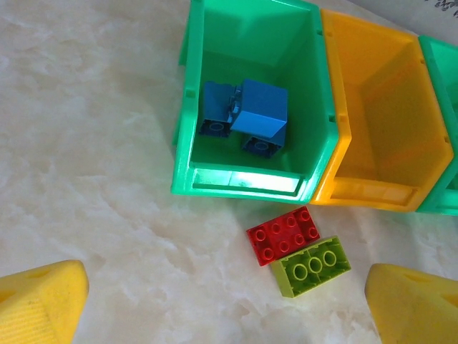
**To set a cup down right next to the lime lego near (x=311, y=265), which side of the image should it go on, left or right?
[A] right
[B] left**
A

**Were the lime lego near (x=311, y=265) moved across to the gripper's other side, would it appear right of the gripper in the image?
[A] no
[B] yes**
A

